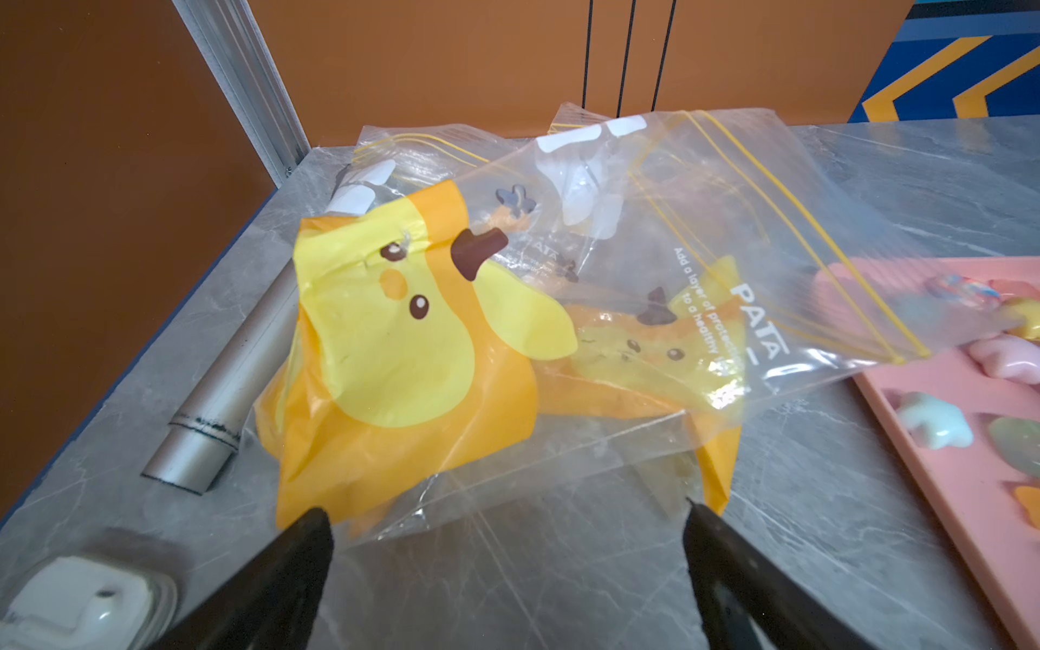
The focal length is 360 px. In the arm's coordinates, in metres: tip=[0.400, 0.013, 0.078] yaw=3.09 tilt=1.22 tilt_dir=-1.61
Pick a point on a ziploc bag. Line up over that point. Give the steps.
Ziploc bag: pixel (546, 280)
Spot straight below the gripper: (517, 577)
Gap right in the picture ≈ 0.015 m
Gap up in the picture ≈ 0.079 m
Picture right, in the arm's axes = (cos(yaw), sin(yaw)) = (cos(3.09), sin(3.09)) = (-0.999, 0.052)
Picture up, in the arm's axes = (-sin(yaw), cos(yaw)) = (-0.052, -0.999)
Move = gap right × picture right + gap up × picture up = 0.015 × (-0.999, 0.052) + 0.079 × (-0.052, -0.999) = (-0.019, -0.078) m
Target = tip + move = (0.400, 0.013) + (-0.019, -0.078) = (0.381, -0.065) m
Length of the move = √((-0.019)² + (-0.078)²) = 0.080 m
Lined up before the move (within 0.02 m)? 0.080 ≥ 0.02, so no
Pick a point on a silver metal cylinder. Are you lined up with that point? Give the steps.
Silver metal cylinder: pixel (200, 443)
Spot straight below the gripper: (517, 577)
Gap right in the picture ≈ -0.137 m
Gap up in the picture ≈ 0.044 m
Picture right, in the arm's axes = (cos(yaw), sin(yaw)) = (cos(3.09), sin(3.09)) = (-0.999, 0.052)
Picture up, in the arm's axes = (-sin(yaw), cos(yaw)) = (-0.052, -0.999)
Move = gap right × picture right + gap up × picture up = -0.137 × (-0.999, 0.052) + 0.044 × (-0.052, -0.999) = (0.135, -0.051) m
Target = tip + move = (0.400, 0.013) + (0.135, -0.051) = (0.535, -0.038) m
Length of the move = √(0.135² + (-0.051)²) = 0.144 m
Lined up (within 0.02 m)? 0.144 ≥ 0.02, so no
